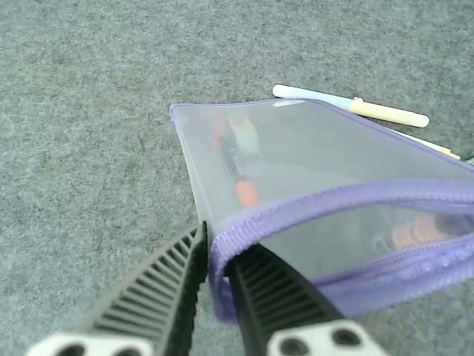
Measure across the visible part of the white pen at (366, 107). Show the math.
Real size: about 14.2 cm
Endpoints: (273, 87), (428, 121)
Apparent size = sqrt((428 - 273)^2 + (121 - 87)^2) = 159 px
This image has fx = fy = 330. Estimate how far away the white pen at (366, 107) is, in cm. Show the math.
Distance = focal length * real size / apparent size = 330 * 14.2 / 159 = 29.5 cm
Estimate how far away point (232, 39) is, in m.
0.327
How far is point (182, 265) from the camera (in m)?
0.105
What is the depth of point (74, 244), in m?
0.262
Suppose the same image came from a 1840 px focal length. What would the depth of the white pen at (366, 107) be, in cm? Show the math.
Distance = focal length * real size / apparent size = 1840 * 14.2 / 159 = 164.3 cm
